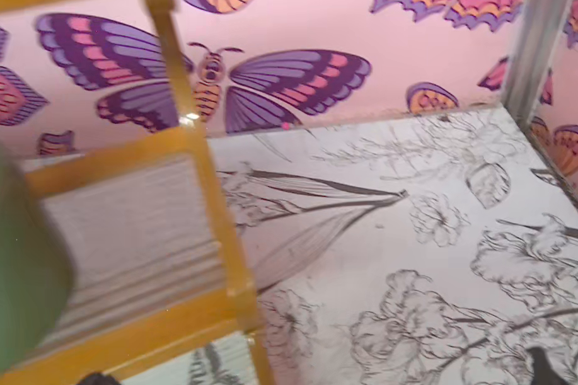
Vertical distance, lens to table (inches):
13.0
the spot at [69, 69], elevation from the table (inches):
3.6
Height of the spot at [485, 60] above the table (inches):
1.8
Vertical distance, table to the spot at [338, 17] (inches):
4.6
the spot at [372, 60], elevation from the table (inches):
2.4
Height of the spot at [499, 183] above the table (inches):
0.0
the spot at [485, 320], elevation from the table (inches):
0.0
